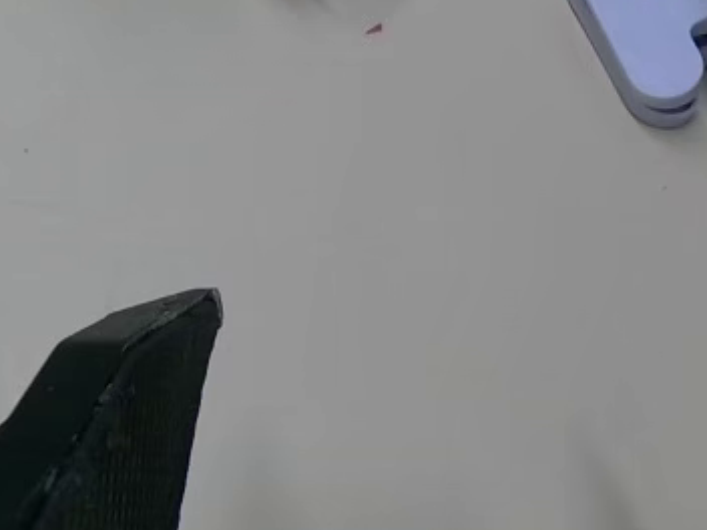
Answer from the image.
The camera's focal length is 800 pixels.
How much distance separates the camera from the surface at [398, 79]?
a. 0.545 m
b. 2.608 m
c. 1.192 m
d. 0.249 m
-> d
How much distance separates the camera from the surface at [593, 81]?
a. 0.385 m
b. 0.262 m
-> b
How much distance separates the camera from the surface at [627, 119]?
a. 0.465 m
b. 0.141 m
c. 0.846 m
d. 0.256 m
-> d
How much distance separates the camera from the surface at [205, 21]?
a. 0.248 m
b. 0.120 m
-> a
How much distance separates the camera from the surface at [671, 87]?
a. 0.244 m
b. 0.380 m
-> a
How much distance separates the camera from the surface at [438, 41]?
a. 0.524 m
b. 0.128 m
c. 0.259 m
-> c
